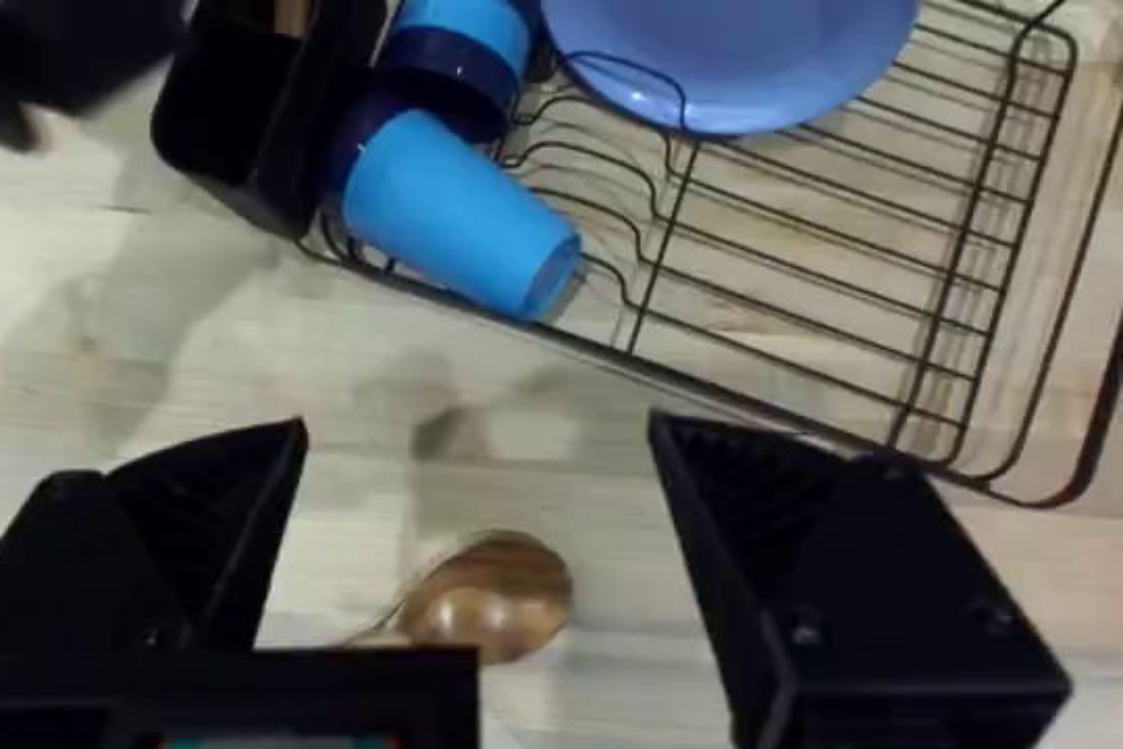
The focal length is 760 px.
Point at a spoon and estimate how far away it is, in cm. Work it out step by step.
Position in the image: (479, 596)
Endpoints: (434, 564), (501, 662)
Size in the image = √((501 − 434)² + (662 − 564)²) = 119 px
Actual size ≈ 6.3 cm
Distance from the camera = focal length × actual size ÷ size in the image = 760 × 6.3 ÷ 119 = 40.2 cm
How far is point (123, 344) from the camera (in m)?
0.45
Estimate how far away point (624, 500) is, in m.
0.44
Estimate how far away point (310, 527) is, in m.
0.44
